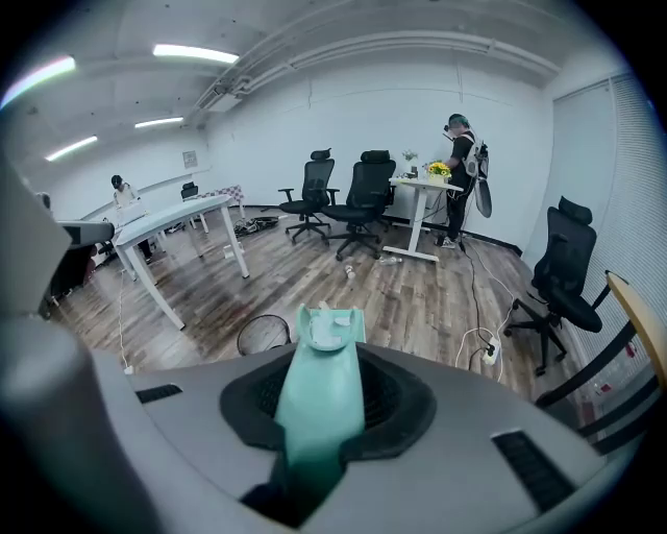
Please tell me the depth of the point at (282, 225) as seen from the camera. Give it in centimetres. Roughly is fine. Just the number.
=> 258
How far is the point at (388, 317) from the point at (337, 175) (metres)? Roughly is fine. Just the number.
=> 2.54
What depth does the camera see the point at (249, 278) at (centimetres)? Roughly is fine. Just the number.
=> 137
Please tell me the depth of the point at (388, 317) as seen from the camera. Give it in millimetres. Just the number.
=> 974
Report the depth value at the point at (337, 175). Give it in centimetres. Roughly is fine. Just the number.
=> 260
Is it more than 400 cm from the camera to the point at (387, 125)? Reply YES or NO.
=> NO
